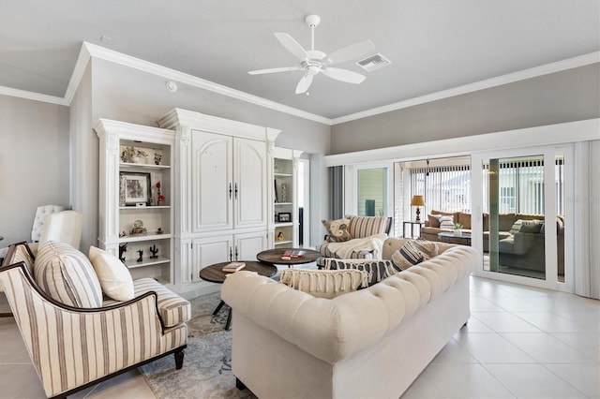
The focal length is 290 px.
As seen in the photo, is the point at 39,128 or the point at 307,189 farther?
the point at 307,189

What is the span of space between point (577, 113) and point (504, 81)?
38.6 inches

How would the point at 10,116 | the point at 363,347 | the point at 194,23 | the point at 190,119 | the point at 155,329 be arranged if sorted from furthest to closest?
the point at 10,116, the point at 190,119, the point at 194,23, the point at 155,329, the point at 363,347

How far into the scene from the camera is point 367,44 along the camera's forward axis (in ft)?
7.55

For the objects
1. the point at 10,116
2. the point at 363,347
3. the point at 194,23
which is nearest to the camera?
the point at 363,347

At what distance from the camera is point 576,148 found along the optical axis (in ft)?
11.8

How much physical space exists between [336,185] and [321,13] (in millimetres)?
3924

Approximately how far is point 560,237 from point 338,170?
12.3 feet

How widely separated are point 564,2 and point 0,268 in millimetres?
4629

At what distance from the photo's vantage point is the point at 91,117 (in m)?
3.32

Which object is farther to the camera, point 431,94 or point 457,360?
point 431,94

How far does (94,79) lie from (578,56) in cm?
589

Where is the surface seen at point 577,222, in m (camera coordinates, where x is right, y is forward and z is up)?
(3.51, 3.61, -0.29)

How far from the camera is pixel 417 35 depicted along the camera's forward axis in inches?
120

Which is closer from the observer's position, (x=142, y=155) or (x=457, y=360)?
(x=457, y=360)

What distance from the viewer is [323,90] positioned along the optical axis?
4.68m

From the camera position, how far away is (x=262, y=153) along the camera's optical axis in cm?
436

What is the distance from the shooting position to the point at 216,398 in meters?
1.82

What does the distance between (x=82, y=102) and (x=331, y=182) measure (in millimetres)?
4516

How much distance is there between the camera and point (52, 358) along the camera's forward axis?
1635 mm

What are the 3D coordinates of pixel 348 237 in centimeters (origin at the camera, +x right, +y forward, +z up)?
(80, 475, -63)

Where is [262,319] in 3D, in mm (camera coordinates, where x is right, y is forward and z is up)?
(-195, 1500, -634)

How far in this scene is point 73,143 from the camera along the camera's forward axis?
4527mm
